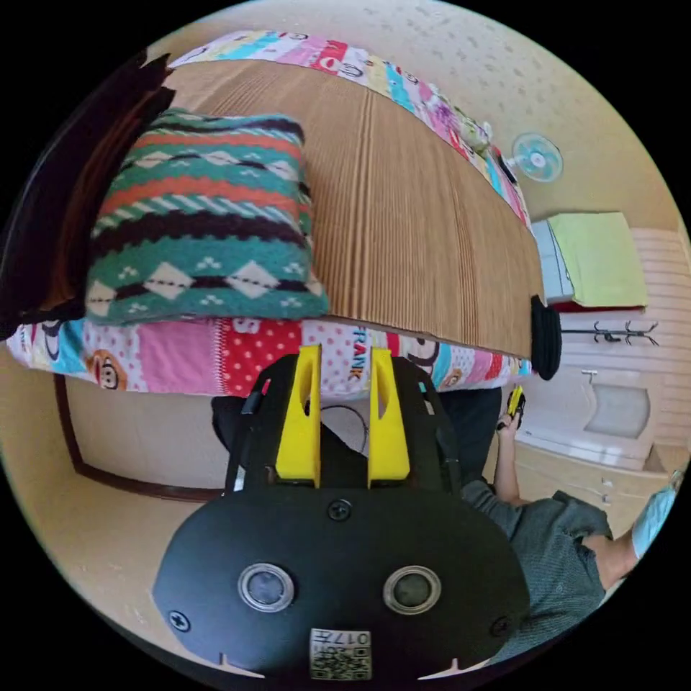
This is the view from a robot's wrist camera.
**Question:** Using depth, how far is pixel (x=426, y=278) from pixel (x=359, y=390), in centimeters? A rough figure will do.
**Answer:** Roughly 25cm in a straight line.

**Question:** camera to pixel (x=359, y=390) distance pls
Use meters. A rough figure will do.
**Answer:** Somewhere near 0.31m.

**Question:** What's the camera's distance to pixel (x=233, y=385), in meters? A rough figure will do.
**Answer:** Maybe 0.22m.

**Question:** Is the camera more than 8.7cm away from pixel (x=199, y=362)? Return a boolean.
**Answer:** true

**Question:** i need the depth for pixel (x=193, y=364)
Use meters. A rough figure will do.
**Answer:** 0.19m or so.

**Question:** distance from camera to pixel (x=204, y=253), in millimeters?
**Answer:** Roughly 127mm.

